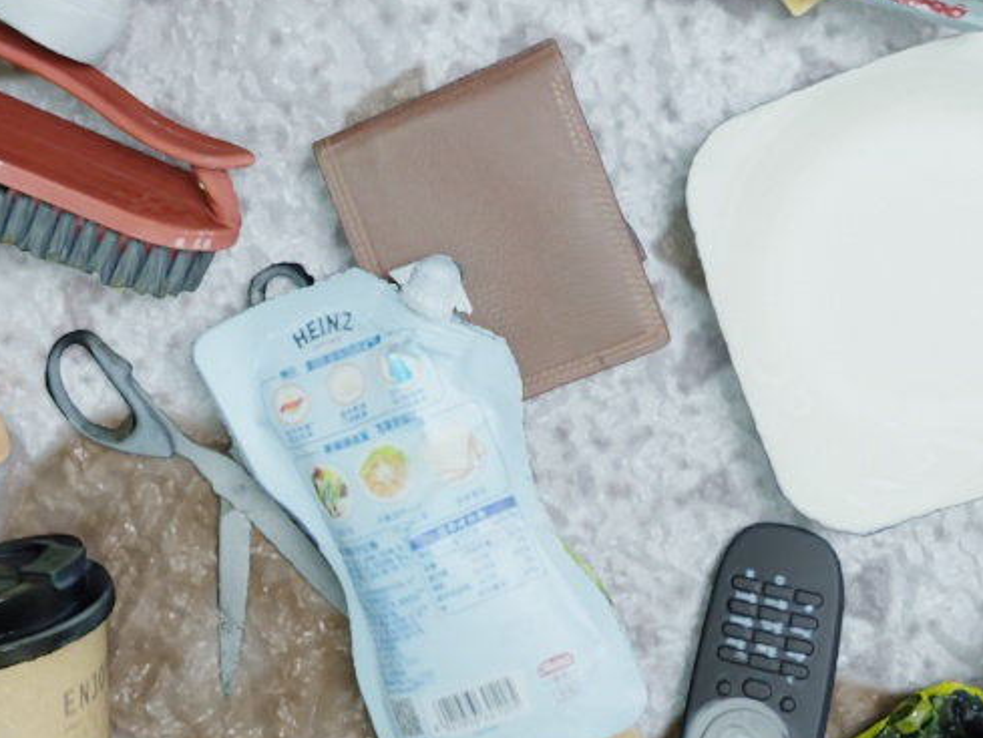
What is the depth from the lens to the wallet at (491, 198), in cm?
68.5
